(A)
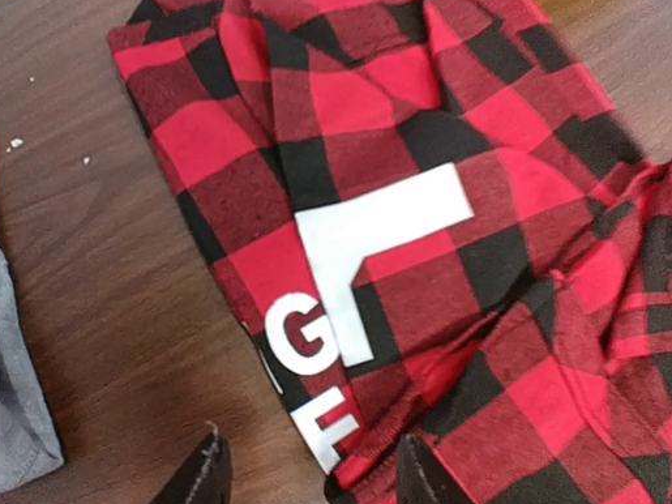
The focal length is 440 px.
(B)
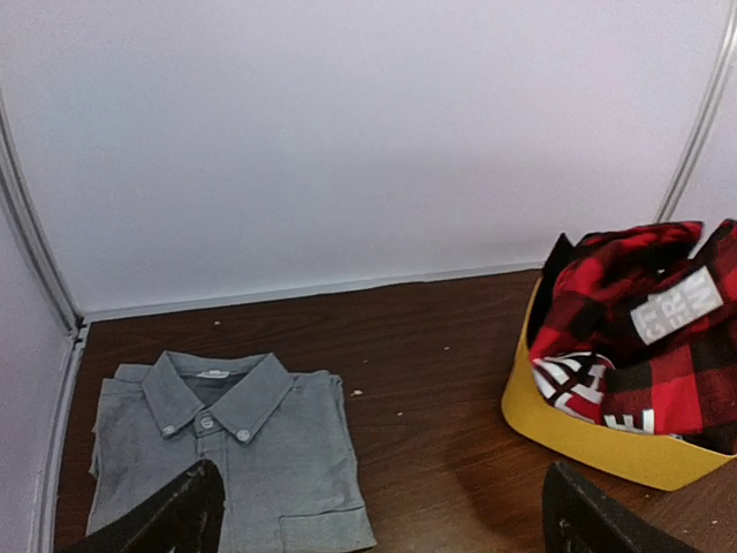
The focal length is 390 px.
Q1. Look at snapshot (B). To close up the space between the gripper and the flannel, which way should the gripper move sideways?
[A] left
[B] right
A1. B

